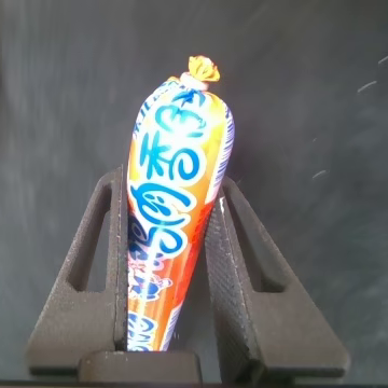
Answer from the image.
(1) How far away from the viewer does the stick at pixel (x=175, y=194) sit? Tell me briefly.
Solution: 10 cm from the camera.
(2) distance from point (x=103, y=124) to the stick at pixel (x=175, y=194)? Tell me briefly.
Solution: Straight line: 10 cm.
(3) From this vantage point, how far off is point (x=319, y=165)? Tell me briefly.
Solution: The camera is 19 cm from point (x=319, y=165).
